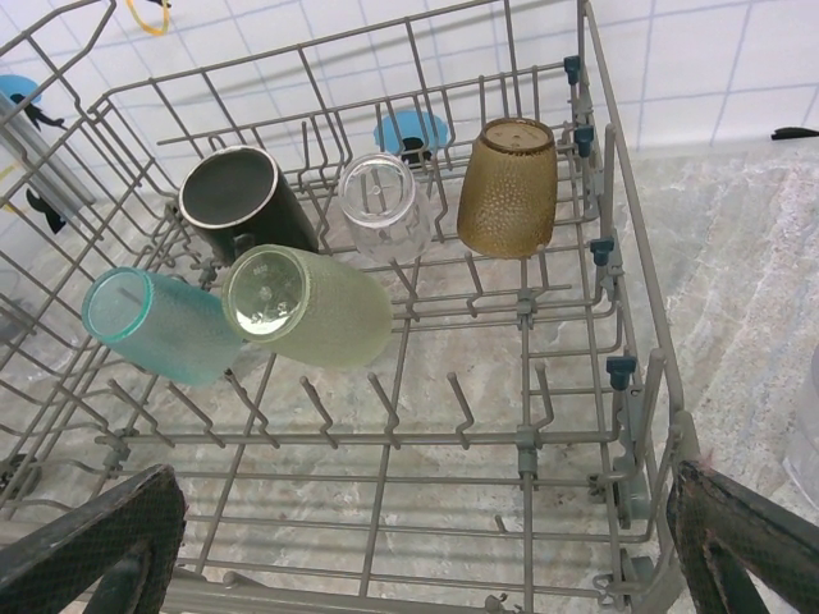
- If the tumbler located at (509, 186) stays put and the teal cup located at (161, 326) is nudged sideways toward it, is the teal cup located at (161, 326) nudged right or left?
- Right
- Compared with the tumbler located at (509, 186), which side edge of the frame is the teal cup located at (161, 326) farther from, left or right?
- Right
- Which side of the gripper, right or left, faces away from the green cup located at (314, 307) in the camera image?
- Right
- Were the photo reflected across its vertical midline, where would the mug located at (242, 193) end up, right or left?
- Right
- If the robot must leave behind whichever item appears nearer the top of the photo, which of the tumbler located at (509, 186) or the green cup located at (314, 307) does it take?
- The green cup
- With scissors working down from the picture's top, which of the mug located at (242, 193) or the teal cup located at (161, 326) do they reach first?
- The mug
